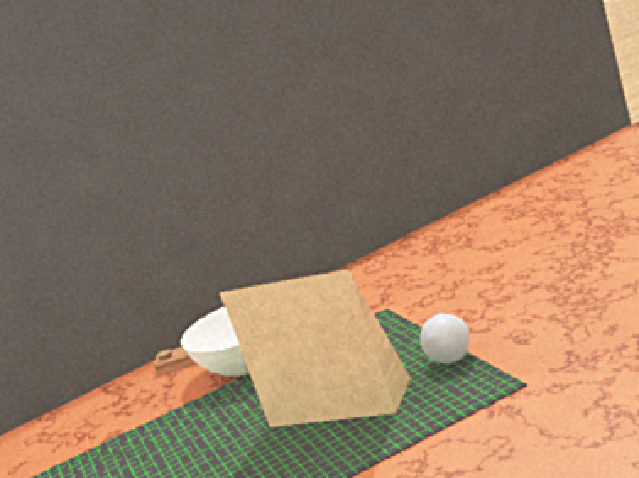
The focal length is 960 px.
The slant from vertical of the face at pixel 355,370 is 0°.
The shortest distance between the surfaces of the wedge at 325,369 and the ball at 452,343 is 3 centimeters.
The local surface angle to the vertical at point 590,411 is 90°.
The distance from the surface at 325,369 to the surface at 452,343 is 15 centimeters.
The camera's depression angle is 17°.
